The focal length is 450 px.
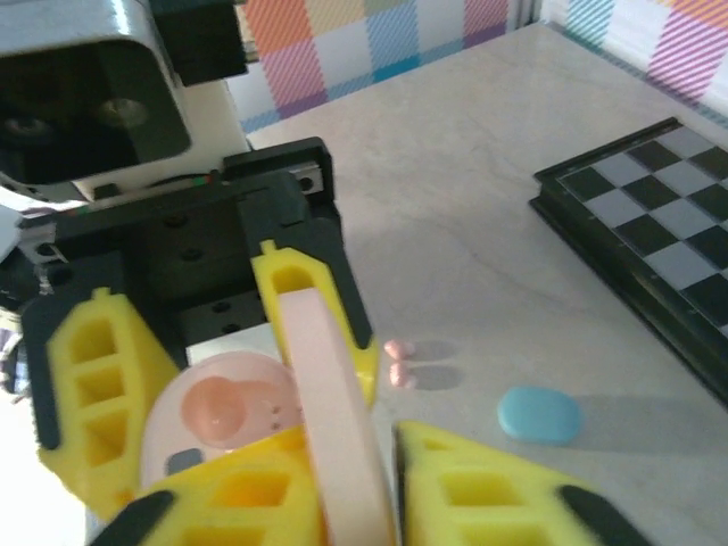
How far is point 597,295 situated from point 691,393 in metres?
0.108

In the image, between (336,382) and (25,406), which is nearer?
(336,382)

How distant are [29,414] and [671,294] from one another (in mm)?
615

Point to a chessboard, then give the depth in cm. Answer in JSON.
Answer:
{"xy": [648, 216], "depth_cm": 41.6}

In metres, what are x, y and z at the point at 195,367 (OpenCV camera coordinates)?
(-0.040, 0.023, 0.109)

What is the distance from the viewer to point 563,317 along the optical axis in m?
0.414

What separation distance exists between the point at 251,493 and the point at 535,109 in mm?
642

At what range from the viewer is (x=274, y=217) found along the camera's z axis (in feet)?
0.422

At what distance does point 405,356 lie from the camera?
1.358 ft

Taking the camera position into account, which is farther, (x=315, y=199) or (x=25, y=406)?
(x=25, y=406)

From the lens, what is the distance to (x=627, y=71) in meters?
0.627

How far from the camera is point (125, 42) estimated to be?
0.246 ft

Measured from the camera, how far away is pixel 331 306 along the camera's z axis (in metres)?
0.120

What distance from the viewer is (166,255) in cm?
13.9

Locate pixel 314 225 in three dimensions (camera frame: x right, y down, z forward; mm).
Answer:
(-13, -14, 128)

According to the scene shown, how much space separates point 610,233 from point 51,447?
44.1cm

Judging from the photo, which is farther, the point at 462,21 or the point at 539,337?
the point at 462,21

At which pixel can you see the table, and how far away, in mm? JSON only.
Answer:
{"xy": [455, 171], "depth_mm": 555}

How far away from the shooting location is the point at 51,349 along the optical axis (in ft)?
0.353
